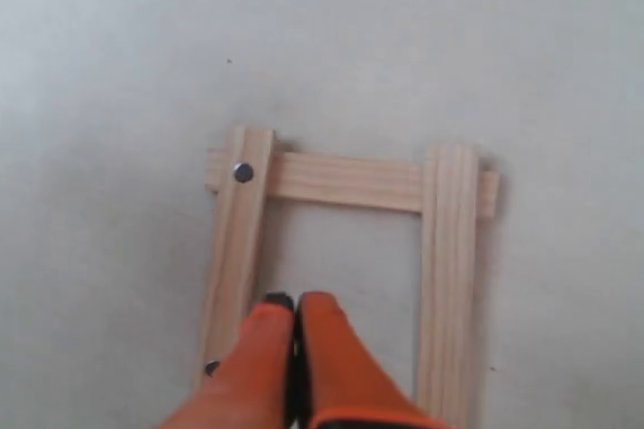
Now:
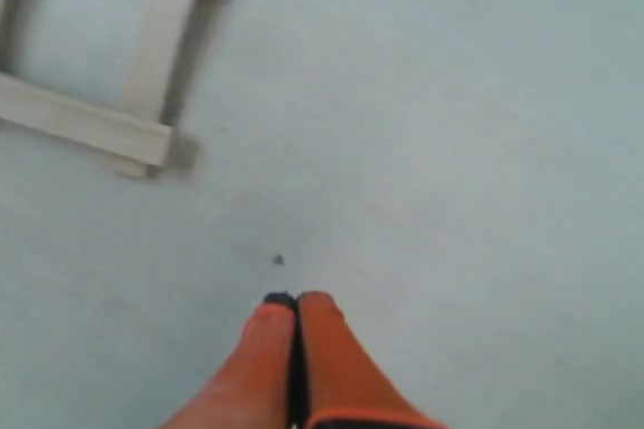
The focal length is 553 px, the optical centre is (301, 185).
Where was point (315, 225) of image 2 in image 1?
out of view
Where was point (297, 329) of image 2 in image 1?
on the gripper
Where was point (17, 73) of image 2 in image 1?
hidden
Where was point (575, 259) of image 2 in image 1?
out of view
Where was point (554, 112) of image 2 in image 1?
out of view
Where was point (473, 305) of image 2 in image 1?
out of view
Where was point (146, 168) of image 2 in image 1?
hidden
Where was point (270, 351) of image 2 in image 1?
on the gripper
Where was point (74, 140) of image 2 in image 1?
hidden
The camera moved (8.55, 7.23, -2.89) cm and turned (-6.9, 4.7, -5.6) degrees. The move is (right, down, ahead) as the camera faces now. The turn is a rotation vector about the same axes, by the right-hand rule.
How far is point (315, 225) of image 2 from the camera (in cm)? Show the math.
Match in image 1: out of view, so can't triangulate
Depth ≈ 24.5 cm
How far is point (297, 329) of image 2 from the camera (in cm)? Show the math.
Match in image 1: it moves with the camera, so can't triangulate
Depth ≈ 9.9 cm
